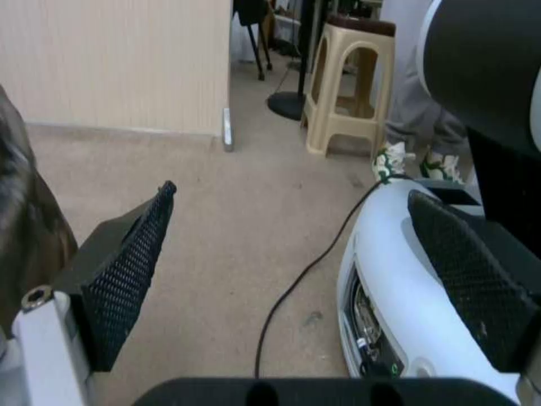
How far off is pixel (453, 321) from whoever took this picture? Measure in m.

About 0.330 metres.

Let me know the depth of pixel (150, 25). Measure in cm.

About 105.0 centimetres.

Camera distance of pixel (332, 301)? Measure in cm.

About 64.9 centimetres.

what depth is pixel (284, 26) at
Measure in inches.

About 126.6 inches.

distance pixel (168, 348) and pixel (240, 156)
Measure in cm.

About 72.9 centimetres.

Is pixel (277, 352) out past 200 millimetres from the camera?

Yes.

